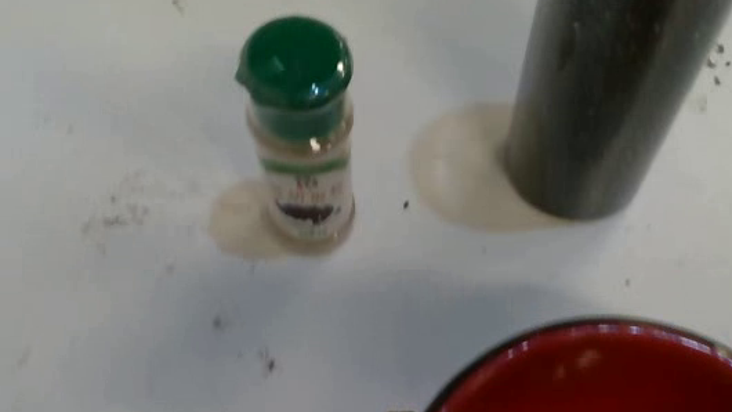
Give me the depth of the red bowl. [metres]
Answer: ~0.306 m
How wide should I open the fingers to get around the small spice bottle (metres)?
Answer: ~0.036 m
How long would a straight line from the small spice bottle near column 299, row 140 to the red bowl near column 622, row 390 be (metres)?
Answer: ~0.147 m
Tell me how far into the scene the small spice bottle sits, measured from the camera. [metres]
Answer: ~0.292 m
